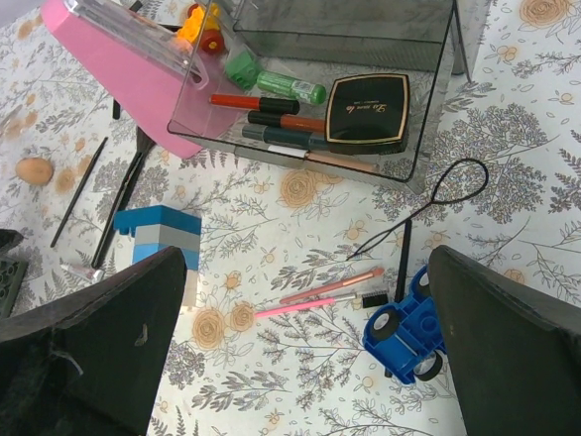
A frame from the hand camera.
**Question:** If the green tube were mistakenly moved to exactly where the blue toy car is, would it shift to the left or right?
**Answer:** right

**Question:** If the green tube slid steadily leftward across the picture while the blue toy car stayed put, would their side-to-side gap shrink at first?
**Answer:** no

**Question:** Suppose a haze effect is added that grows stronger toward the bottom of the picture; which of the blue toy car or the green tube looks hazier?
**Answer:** the blue toy car

